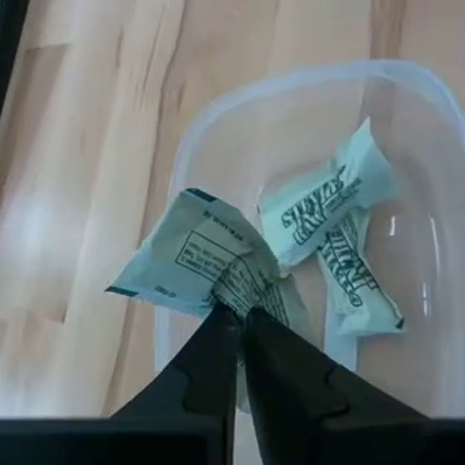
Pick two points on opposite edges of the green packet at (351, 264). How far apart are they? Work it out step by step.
Actual span: about 4.2 cm
Edges: (343, 218), (364, 335)
Apparent span = sqrt((364 - 343)^2 + (335 - 218)^2) = 119 px
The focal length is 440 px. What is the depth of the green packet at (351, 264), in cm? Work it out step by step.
Depth = focal length * actual span / apparent span = 440 * 4.2 / 119 = 15.5 cm
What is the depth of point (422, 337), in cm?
15.2
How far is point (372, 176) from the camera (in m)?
0.147
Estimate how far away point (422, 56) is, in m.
0.169
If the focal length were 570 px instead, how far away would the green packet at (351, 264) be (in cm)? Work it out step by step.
Depth = focal length * actual span / apparent span = 570 * 4.2 / 119 = 20.1 cm
